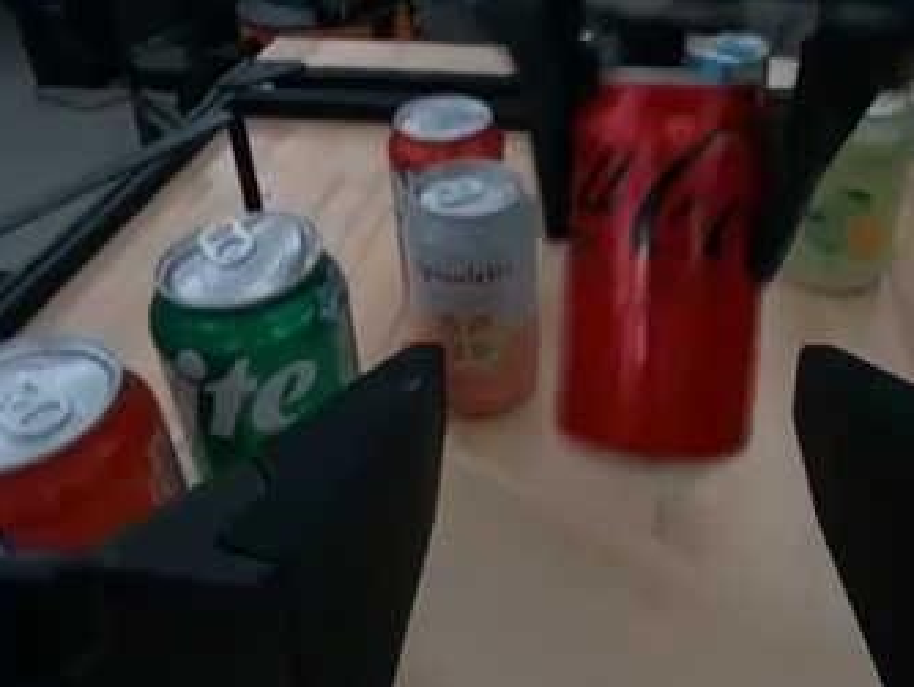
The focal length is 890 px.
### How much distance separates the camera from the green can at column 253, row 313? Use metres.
Roughly 0.286 metres from the viewpoint.

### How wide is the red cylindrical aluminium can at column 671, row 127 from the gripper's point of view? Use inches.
2.1 inches, roughly.

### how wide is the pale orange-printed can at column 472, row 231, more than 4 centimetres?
Yes

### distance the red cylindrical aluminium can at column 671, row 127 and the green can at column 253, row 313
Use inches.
About 5.7 inches, straight-line.

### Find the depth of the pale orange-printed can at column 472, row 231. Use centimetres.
41.2 centimetres or so.

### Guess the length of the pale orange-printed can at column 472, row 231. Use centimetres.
About 13.4 centimetres, I think.

